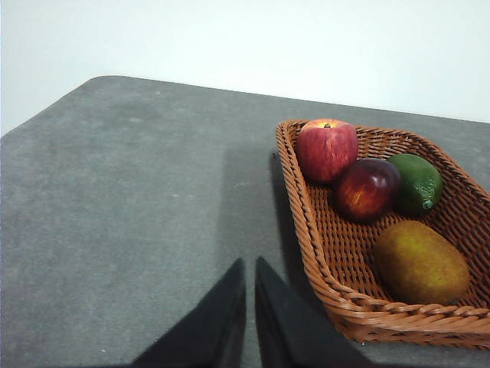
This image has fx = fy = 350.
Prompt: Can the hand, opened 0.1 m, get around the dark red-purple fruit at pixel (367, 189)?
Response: Yes

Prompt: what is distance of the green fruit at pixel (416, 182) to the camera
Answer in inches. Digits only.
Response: 13.7

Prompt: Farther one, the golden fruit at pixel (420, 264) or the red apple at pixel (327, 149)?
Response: red apple

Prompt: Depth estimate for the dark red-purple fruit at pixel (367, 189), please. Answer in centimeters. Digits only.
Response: 32.3

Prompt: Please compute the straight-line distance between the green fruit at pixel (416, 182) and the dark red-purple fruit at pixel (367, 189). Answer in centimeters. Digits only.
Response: 6.1

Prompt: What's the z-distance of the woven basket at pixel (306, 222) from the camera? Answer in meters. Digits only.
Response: 0.255

